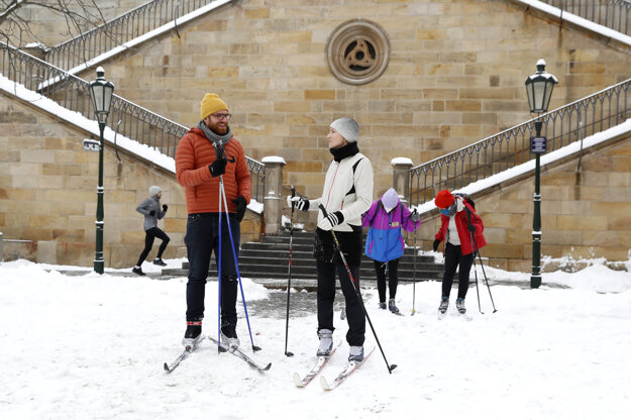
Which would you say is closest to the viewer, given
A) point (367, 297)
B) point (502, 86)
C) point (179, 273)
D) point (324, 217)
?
point (324, 217)

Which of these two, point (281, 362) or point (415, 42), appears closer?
point (281, 362)

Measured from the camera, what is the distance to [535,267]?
32.0ft

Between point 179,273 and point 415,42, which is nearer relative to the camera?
point 179,273

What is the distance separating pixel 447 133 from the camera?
15406mm

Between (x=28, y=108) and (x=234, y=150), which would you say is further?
(x=28, y=108)

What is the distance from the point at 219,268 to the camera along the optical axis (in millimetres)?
4660

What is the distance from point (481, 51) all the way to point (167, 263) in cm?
1011

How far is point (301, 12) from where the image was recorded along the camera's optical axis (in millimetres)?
15875

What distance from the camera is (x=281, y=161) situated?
12570mm

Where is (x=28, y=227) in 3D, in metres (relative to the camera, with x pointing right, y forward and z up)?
(-7.18, 13.62, -0.44)

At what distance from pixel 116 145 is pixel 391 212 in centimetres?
831

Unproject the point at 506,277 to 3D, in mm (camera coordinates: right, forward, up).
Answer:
(4061, 11578, -1429)

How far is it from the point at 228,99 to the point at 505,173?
27.4 ft

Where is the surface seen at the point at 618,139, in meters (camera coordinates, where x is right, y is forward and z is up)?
(6.39, 11.48, 1.48)

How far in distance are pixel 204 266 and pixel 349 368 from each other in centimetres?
148

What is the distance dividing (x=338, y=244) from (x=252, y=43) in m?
12.8

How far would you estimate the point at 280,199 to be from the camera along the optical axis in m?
12.6

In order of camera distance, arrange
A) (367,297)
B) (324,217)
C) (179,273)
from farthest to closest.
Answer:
(179,273)
(367,297)
(324,217)

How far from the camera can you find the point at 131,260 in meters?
13.4

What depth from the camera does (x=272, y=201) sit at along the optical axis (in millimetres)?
12508

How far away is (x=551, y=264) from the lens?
1201 centimetres

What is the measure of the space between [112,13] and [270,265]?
45.4 ft
